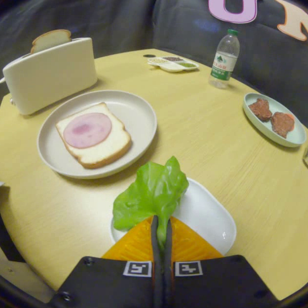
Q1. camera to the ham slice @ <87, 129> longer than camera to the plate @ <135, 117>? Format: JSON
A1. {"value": false}

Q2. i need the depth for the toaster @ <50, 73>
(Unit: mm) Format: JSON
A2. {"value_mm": 250}

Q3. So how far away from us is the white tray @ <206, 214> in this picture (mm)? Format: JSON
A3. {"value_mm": 182}

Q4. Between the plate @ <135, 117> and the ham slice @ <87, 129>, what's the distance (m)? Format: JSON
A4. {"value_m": 0.092}

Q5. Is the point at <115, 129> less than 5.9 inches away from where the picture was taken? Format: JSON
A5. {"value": false}

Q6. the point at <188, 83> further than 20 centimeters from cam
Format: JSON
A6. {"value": true}

